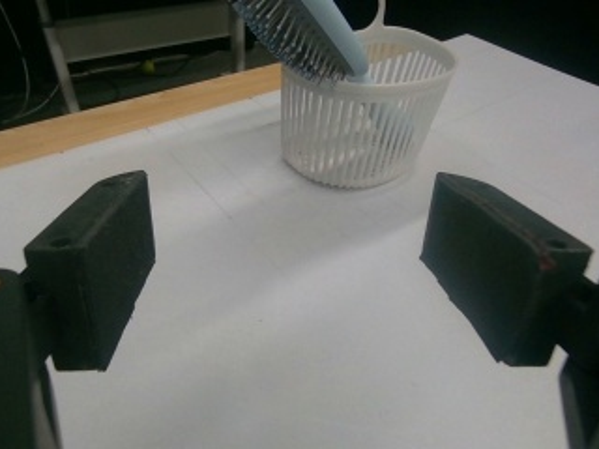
### So how far away from us is the point at (32,289) in this picture?
~0.070 m

### Checking: how far is the point at (292,174) from the point at (598,156)?
~0.309 m

### From where this photo was taken, how far away is the point at (292,174)?
~0.349 m

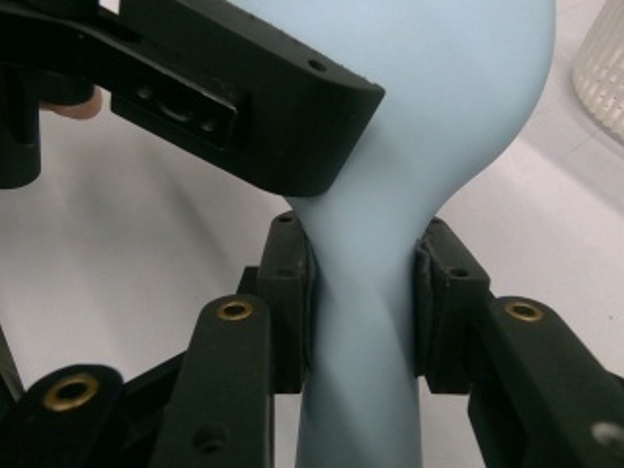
### So how far away from us is the point at (110,293) in this picture?
~0.182 m

### Checking: how far is the point at (28,127) from the point at (153,295)?
~0.101 m

### From where this photo was taken, how far away is the point at (80,299)?
~0.181 m

